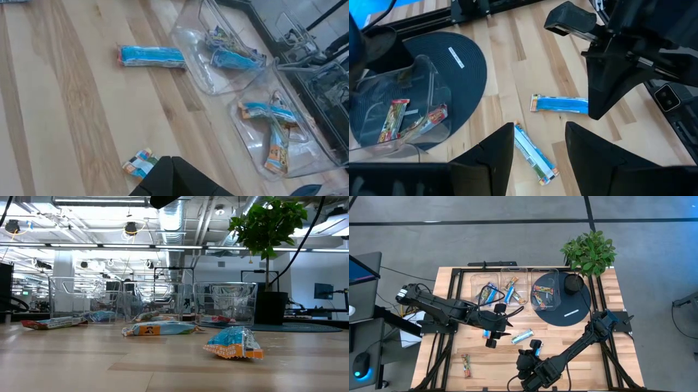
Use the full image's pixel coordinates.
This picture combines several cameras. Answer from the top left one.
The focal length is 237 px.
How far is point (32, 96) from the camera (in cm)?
25.8
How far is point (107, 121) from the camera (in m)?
0.28
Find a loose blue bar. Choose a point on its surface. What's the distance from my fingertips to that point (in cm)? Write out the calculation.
Where the fingertips would meet: at (172, 165), depth ≈ 10.9 cm
Loose blue bar: at (151, 56), depth ≈ 35.4 cm
Forward = object depth - fingertip depth = 35.4 - 10.9 = 24.5 cm
Right of the fingertips ≈ -0.6 cm
Down from the fingertips ≈ -12.1 cm
Distance = √(forward² + right² + down²) = √(24.5² + (-0.6)² + (-12.1)²) = 27.3 cm
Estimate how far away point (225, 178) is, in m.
0.33
